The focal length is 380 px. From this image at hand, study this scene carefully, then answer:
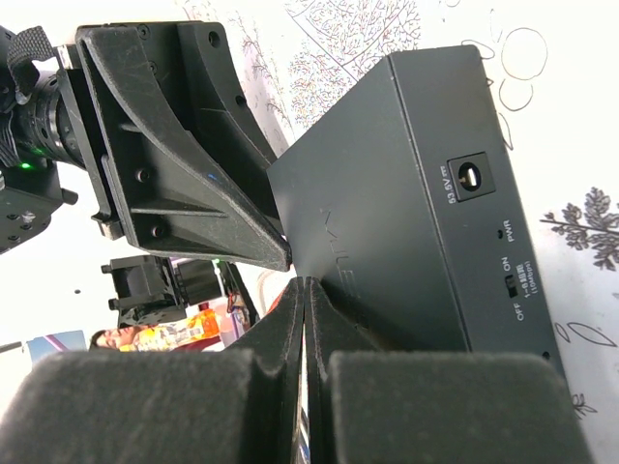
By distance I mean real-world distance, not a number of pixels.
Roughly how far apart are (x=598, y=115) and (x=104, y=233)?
0.196m

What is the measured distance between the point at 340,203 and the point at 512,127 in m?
0.048

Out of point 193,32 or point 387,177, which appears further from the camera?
point 193,32

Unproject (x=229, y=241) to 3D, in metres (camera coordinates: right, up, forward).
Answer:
(-0.037, -0.002, 0.176)

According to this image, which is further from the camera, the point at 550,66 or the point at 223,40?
the point at 223,40

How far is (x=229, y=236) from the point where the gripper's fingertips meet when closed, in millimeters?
47

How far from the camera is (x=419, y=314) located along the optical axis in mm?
92

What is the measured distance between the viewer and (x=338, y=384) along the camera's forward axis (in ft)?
0.108

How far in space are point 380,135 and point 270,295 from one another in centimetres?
26.5

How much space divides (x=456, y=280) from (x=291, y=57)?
0.136 metres

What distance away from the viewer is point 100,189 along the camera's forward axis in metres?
0.184

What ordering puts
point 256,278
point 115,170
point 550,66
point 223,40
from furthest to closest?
1. point 256,278
2. point 223,40
3. point 115,170
4. point 550,66

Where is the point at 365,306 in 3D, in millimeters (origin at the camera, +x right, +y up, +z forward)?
(17, -21, 115)

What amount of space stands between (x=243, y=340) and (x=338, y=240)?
4.8 cm

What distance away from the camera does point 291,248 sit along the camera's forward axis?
6.45 inches

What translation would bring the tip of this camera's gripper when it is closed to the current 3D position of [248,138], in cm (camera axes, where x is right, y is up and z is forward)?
(-2.9, 6.6, 3.5)

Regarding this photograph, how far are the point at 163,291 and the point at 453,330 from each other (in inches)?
16.93

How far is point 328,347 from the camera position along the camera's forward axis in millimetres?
80

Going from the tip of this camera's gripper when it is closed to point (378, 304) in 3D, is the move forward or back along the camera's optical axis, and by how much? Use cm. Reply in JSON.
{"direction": "back", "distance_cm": 4.2}

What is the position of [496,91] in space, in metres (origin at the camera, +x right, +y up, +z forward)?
(0.042, 0.033, 0.085)

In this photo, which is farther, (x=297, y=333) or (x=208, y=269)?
(x=208, y=269)

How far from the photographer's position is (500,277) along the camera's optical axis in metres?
0.083

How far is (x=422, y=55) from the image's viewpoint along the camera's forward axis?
80mm

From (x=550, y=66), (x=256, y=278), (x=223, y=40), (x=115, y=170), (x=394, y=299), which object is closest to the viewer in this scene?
(x=550, y=66)

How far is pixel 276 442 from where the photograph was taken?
5.7 cm

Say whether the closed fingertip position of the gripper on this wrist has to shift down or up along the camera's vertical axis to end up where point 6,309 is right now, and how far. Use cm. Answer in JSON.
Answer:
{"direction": "down", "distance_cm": 5.7}

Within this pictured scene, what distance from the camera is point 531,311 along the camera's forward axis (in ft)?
0.281
